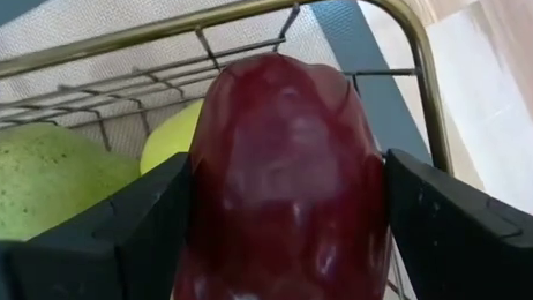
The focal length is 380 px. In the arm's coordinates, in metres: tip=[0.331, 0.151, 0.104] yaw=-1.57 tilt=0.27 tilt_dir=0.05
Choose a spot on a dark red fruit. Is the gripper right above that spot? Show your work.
Dark red fruit: at (278, 196)
Where the gripper would land: (283, 169)
Gap right in the picture ≈ -0.003 m
Gap up in the picture ≈ -0.002 m
Picture right, in the arm's axes = (cos(yaw), sin(yaw)) = (cos(-1.57), sin(-1.57)) = (0.001, -1.000)
Picture up, in the arm's axes = (-sin(yaw), cos(yaw)) = (1.000, 0.001)
Move = gap right × picture right + gap up × picture up = -0.003 × (0.001, -1.000) + (-0.002) × (1.000, 0.001) = (-0.002, 0.003) m
New position = tip + move = (0.331, 0.151) + (-0.002, 0.003) = (0.329, 0.154) m
Length of the move = √((-0.002)² + 0.003²) = 0.004 m
Lined up (within 0.02 m)? 0.004 < 0.02, so yes
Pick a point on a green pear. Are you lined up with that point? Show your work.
Green pear: at (25, 185)
Where the gripper would land: (283, 169)
Gap right in the picture ≈ -0.102 m
Gap up in the picture ≈ -0.018 m
Picture right, in the arm's axes = (cos(yaw), sin(yaw)) = (cos(-1.57), sin(-1.57)) = (0.001, -1.000)
Picture up, in the arm's axes = (-sin(yaw), cos(yaw)) = (1.000, 0.001)
Move = gap right × picture right + gap up × picture up = -0.102 × (0.001, -1.000) + (-0.018) × (1.000, 0.001) = (-0.018, 0.102) m
New position = tip + move = (0.331, 0.151) + (-0.018, 0.102) = (0.313, 0.253) m
Length of the move = √((-0.018)² + 0.102²) = 0.104 m
Lined up (within 0.02 m)? 0.104 ≥ 0.02, so no
